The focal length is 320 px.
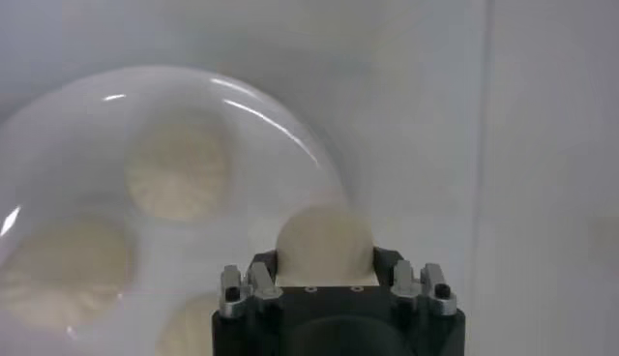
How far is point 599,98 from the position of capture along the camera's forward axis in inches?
16.10

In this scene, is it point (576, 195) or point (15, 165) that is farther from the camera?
point (576, 195)

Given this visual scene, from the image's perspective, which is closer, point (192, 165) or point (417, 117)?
point (192, 165)

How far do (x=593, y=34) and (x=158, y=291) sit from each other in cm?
59.1

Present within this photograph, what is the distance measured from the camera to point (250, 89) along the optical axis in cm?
29.2

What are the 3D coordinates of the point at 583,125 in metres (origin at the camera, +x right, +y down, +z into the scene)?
(0.351, -0.076, 0.407)

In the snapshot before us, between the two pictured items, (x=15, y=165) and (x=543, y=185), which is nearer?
(x=15, y=165)

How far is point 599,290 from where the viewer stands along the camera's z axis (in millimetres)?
401

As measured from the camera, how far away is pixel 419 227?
378mm

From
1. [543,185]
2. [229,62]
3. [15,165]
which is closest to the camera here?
[15,165]

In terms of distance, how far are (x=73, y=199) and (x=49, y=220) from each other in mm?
22

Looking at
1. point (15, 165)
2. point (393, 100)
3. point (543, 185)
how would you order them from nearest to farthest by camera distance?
point (15, 165), point (393, 100), point (543, 185)

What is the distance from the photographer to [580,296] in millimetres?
398

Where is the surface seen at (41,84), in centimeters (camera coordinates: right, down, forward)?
(-21.7, -8.0, 25.3)

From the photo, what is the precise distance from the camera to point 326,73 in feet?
1.094

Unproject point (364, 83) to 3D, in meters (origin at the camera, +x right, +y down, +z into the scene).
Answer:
(0.057, -0.110, 0.349)

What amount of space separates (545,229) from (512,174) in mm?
82

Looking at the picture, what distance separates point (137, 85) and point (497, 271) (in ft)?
1.450

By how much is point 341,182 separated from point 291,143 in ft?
0.240

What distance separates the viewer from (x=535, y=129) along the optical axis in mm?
398

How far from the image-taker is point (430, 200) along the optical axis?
1.253 feet

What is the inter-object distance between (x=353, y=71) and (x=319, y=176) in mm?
125

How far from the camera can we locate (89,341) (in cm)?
26.3
